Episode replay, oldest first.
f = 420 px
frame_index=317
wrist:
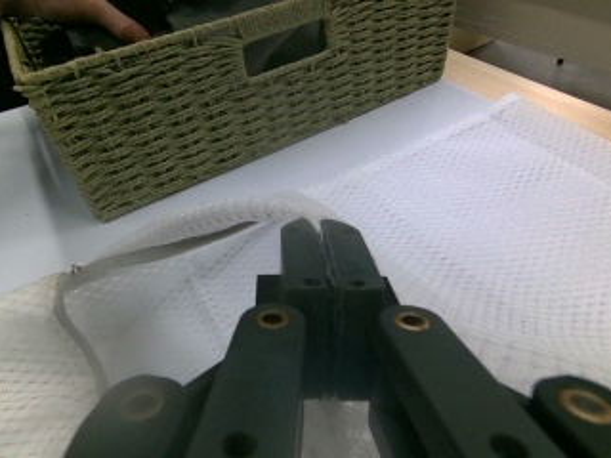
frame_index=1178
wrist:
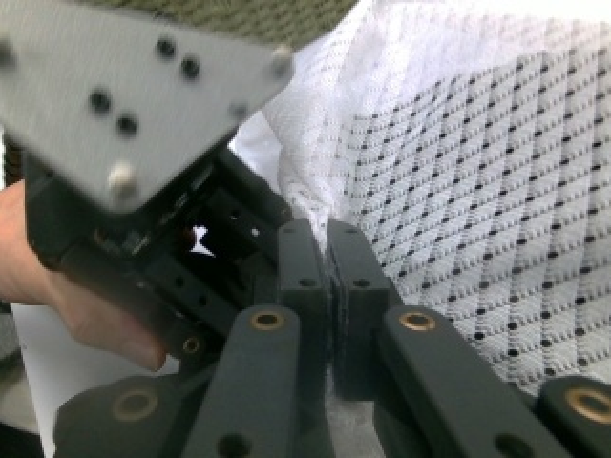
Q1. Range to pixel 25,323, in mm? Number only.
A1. 250

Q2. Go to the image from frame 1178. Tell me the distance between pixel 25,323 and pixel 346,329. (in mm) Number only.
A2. 256

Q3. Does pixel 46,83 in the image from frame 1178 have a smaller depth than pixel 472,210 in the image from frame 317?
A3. Yes.

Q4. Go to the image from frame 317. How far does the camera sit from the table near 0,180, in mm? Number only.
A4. 376

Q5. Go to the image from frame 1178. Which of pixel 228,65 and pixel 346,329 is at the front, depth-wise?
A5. pixel 346,329

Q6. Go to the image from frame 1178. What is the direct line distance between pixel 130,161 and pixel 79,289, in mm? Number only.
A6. 79

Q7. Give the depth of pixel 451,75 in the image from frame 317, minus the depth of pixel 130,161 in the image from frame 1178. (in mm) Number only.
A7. 375

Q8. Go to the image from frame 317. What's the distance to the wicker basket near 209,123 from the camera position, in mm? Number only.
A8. 326

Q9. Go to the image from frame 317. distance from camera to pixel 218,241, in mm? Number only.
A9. 298

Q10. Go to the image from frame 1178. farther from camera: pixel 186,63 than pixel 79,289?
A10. No.

